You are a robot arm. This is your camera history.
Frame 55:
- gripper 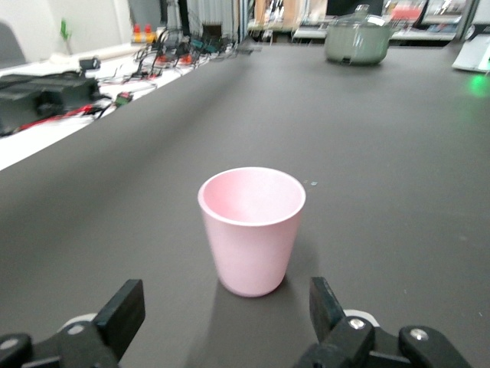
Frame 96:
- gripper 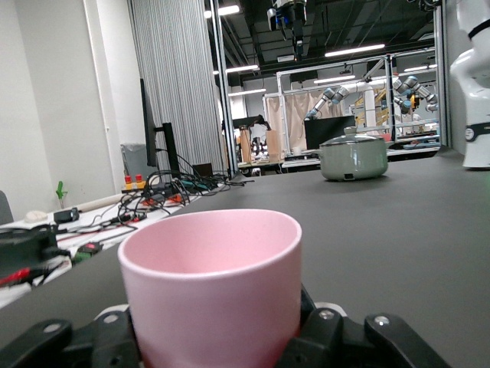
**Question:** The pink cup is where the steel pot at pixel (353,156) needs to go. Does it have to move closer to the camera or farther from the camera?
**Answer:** closer

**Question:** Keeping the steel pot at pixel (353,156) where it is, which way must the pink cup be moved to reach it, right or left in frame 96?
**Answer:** right

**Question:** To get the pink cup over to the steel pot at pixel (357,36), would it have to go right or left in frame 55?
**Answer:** right

